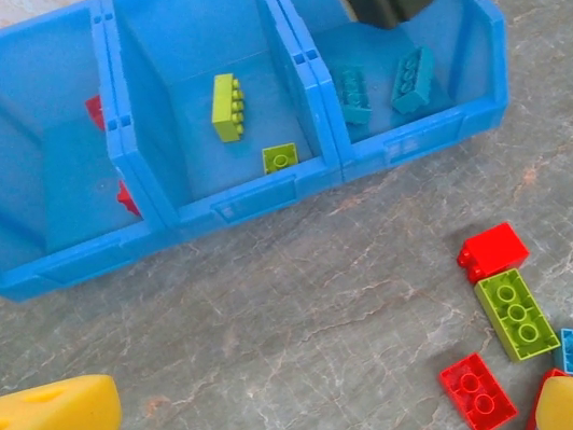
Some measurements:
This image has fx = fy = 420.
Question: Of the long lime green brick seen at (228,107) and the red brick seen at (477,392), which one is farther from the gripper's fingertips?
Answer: long lime green brick

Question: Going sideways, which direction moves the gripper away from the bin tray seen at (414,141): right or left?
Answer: left

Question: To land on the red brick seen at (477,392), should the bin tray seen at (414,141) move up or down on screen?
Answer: down

